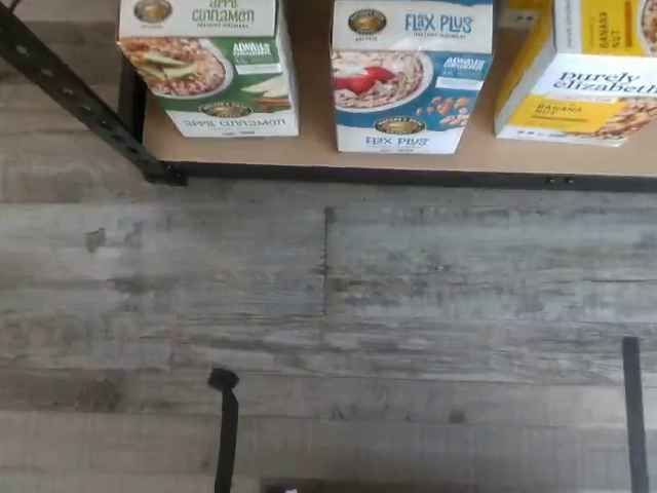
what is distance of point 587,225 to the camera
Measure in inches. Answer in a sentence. In this image, the depth of point 587,225 is roughly 28.7 inches.
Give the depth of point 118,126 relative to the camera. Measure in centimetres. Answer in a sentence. Point 118,126 appears at a camera distance of 57.4 centimetres.
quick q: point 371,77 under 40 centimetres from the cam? No
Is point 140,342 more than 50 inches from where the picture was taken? No
